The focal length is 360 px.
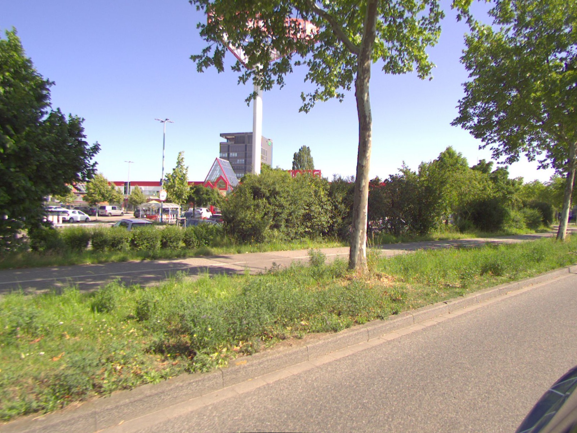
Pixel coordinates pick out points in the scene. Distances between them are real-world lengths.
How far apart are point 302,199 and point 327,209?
7.60ft

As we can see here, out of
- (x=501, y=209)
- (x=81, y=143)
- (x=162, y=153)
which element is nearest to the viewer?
(x=81, y=143)

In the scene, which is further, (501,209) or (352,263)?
(501,209)

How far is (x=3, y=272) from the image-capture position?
306 inches

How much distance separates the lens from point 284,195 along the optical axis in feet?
48.0

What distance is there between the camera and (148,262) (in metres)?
9.63

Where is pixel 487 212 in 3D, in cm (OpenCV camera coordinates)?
(1688, -33, 3132)

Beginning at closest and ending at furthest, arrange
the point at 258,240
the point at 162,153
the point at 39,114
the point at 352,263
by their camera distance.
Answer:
the point at 352,263 → the point at 39,114 → the point at 258,240 → the point at 162,153

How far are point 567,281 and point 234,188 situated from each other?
10370mm

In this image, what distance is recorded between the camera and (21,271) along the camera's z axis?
7796mm

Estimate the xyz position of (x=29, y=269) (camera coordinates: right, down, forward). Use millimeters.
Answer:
(-6033, 1197, 8083)

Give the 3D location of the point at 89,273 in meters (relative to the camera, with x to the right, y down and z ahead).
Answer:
(-4.47, 1.22, 7.84)

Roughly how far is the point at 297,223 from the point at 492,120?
11.2m

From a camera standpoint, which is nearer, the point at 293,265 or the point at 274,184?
the point at 293,265

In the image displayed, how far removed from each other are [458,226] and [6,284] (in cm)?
2882

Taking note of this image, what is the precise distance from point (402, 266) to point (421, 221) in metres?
16.3

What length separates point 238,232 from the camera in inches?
552

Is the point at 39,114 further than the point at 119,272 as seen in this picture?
Yes

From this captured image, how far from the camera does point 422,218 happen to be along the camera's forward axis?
998 inches

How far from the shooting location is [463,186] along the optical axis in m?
23.9

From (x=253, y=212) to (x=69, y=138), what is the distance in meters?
6.65

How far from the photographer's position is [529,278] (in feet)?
26.5

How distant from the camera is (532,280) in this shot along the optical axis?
802cm
